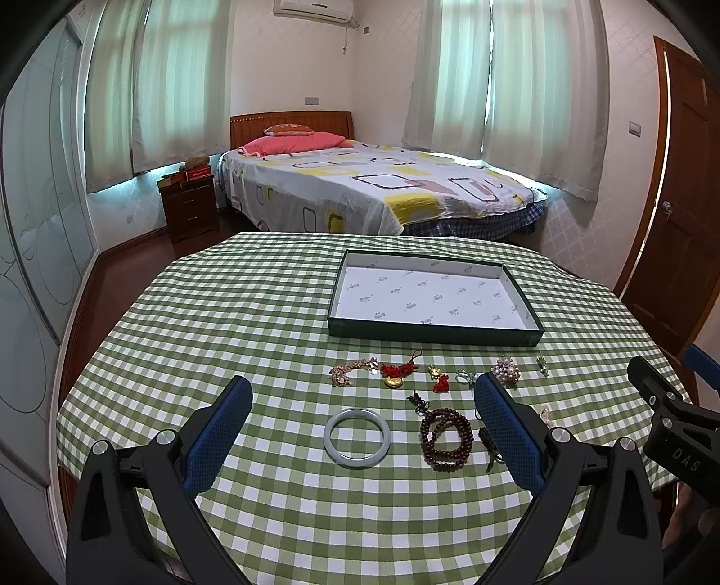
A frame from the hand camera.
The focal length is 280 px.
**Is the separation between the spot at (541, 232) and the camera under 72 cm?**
no

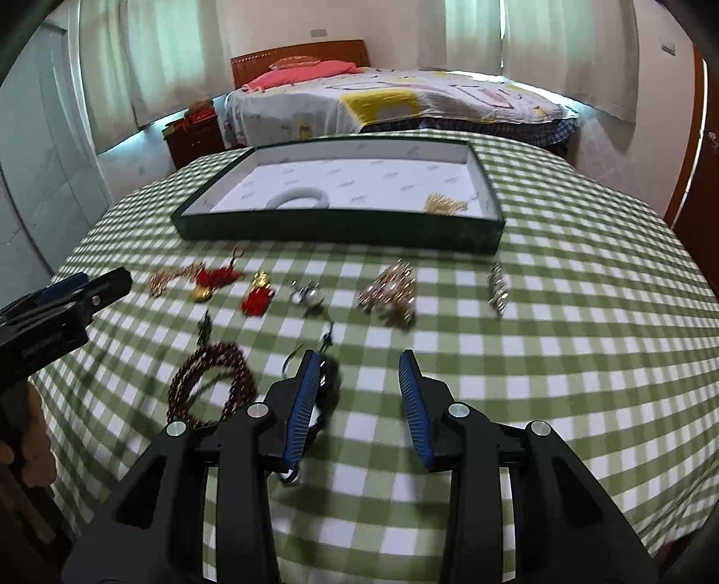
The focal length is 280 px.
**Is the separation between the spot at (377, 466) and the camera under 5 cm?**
no

